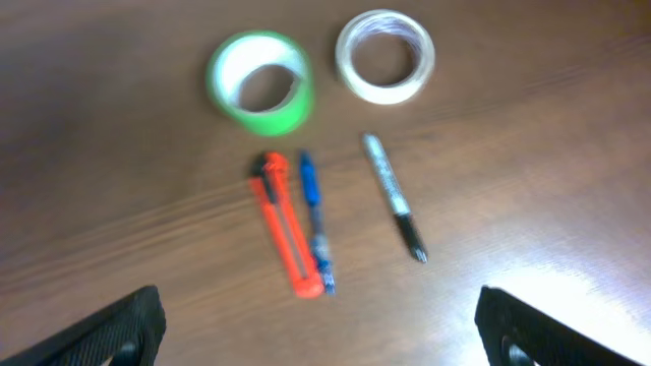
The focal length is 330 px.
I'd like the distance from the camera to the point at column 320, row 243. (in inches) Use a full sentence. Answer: The point at column 320, row 243 sits 13.0 inches from the camera.
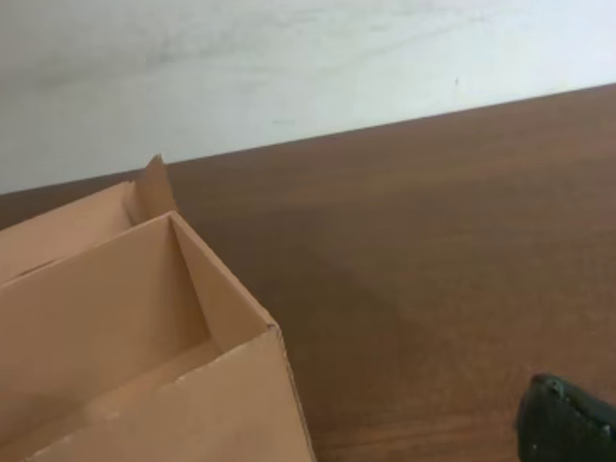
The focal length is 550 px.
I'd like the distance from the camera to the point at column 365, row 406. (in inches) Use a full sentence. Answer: The point at column 365, row 406 sits 12.1 inches from the camera.
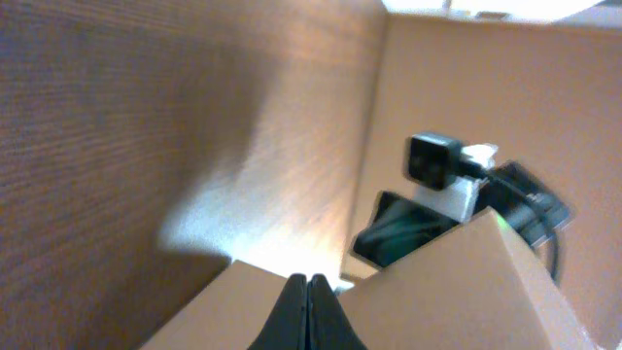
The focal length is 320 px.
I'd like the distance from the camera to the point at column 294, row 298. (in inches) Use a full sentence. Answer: The point at column 294, row 298 sits 3.0 inches from the camera.
